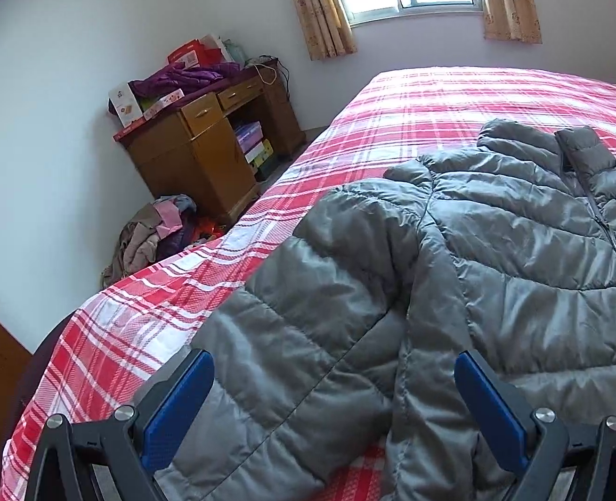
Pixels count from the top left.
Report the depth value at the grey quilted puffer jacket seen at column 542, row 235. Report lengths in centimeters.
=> 16.8 centimeters
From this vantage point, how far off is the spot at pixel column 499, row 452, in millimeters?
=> 56 millimeters
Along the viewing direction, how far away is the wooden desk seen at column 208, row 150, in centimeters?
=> 139.7 centimeters
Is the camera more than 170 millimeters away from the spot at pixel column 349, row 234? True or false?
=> true
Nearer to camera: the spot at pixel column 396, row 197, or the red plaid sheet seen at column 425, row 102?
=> the spot at pixel column 396, row 197
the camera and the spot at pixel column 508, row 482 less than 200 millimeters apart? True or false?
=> true
